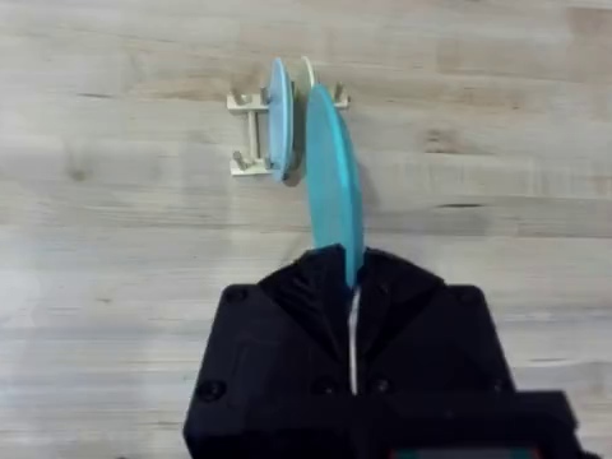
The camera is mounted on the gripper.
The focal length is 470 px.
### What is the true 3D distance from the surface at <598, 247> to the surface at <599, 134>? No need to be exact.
133 mm.

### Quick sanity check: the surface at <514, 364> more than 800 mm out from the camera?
No.

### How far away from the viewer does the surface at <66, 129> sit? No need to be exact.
500 mm.

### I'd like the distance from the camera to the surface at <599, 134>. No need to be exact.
516 mm.

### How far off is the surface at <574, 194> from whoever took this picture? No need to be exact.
512 mm.

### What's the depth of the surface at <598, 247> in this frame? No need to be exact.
510 mm.

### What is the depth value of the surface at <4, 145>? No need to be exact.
498 mm.

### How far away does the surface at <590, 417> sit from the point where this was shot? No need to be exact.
503 mm.

